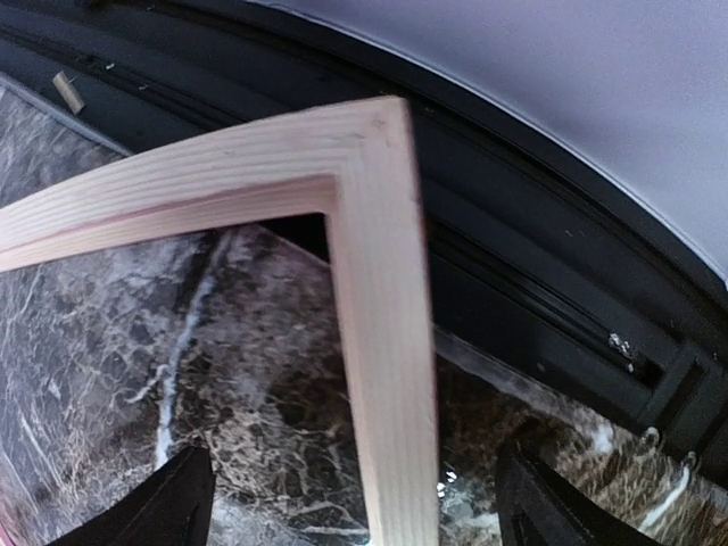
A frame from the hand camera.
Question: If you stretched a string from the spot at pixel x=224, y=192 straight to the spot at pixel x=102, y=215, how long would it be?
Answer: I'd say 37 millimetres.

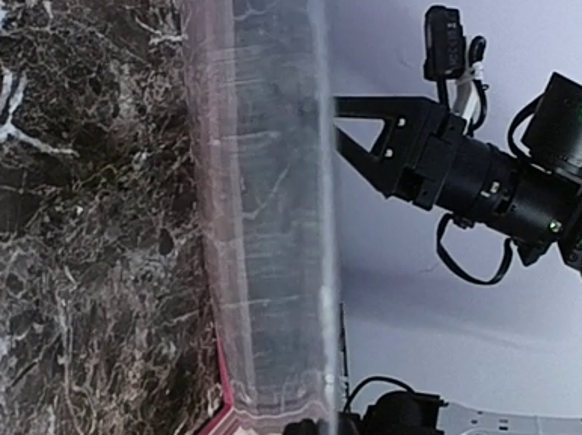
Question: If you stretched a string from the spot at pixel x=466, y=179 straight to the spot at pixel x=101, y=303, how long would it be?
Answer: I'd say 245 millimetres.

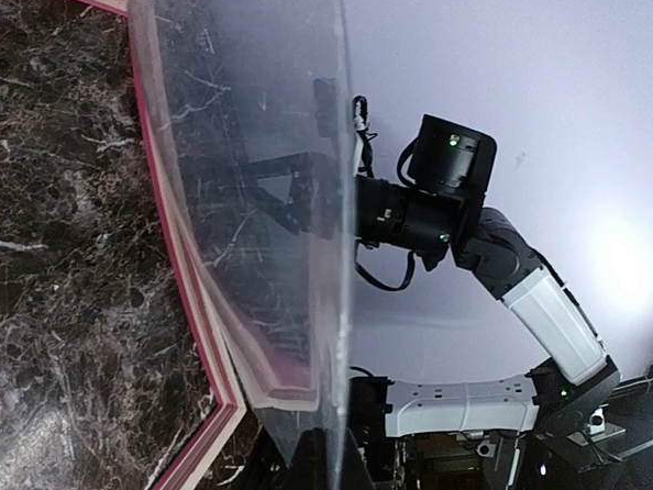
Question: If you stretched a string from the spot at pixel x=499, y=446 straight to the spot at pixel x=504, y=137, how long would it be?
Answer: I'd say 731 millimetres.

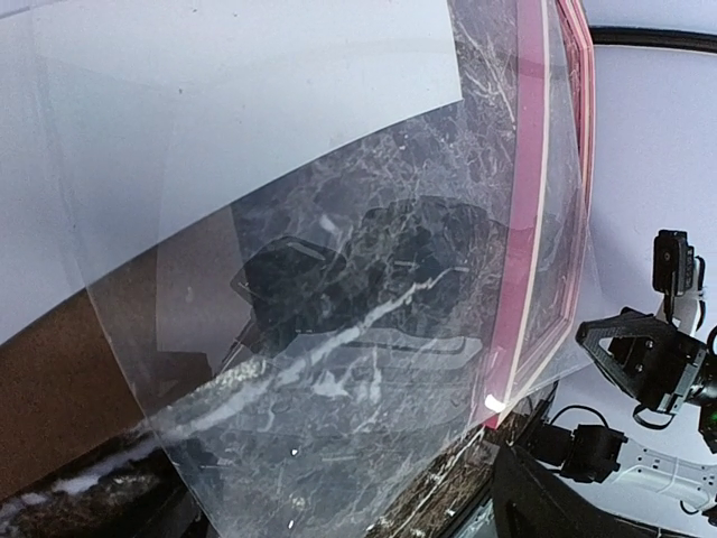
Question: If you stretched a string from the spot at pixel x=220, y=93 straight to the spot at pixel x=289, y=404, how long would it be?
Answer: I'd say 91 millimetres.

